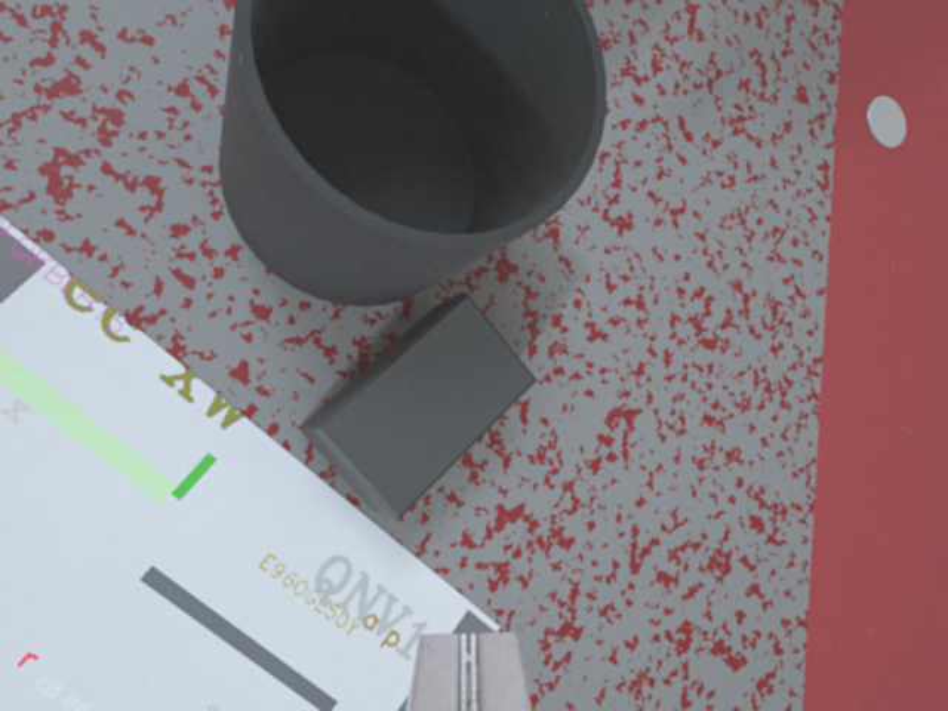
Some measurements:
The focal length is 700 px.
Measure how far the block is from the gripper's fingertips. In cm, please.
9.4 centimetres
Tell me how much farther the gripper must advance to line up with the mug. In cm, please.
16.6 centimetres
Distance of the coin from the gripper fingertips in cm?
33.0 centimetres
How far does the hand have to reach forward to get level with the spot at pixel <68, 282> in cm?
10.8 centimetres
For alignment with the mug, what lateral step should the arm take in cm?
left 2.0 centimetres
